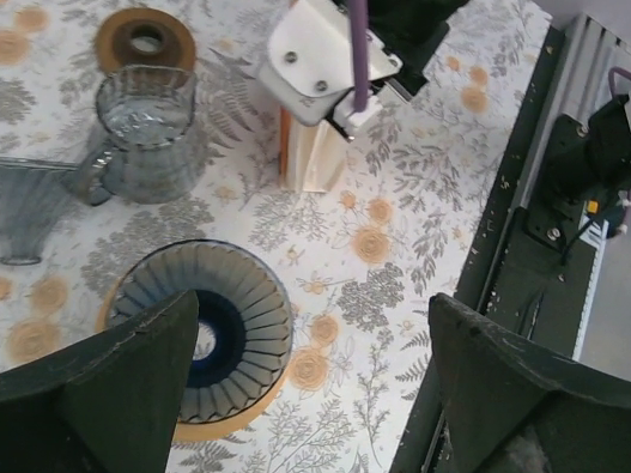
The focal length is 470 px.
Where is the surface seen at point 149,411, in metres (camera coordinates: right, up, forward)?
(-0.038, -0.040, 0.106)

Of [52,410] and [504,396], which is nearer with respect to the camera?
[52,410]

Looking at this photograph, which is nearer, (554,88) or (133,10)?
(133,10)

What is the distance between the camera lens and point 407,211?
528 mm

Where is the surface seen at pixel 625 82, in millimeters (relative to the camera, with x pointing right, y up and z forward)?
(472, 235, 706)

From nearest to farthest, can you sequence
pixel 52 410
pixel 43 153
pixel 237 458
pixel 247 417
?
pixel 52 410 < pixel 247 417 < pixel 237 458 < pixel 43 153

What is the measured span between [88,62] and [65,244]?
0.192 m

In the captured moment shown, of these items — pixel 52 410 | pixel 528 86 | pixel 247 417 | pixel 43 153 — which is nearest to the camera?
pixel 52 410

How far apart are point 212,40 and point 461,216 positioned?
0.347m

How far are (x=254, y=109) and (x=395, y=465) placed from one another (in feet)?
1.285

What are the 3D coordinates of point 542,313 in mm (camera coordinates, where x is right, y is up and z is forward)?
(263, -89, 535)

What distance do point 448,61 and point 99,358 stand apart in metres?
0.623

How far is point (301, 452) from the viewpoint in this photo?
41.9 cm

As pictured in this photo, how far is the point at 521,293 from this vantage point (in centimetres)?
53.7

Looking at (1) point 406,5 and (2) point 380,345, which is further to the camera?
(2) point 380,345

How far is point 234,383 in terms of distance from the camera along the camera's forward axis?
26.1 cm

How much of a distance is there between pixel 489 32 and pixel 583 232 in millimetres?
306

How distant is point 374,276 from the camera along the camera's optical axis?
1.614ft

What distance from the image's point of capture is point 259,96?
1.697 ft

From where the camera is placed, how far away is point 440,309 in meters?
0.136

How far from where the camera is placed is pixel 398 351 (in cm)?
47.4

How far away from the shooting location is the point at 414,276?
0.506 m

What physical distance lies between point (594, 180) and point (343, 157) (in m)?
0.308
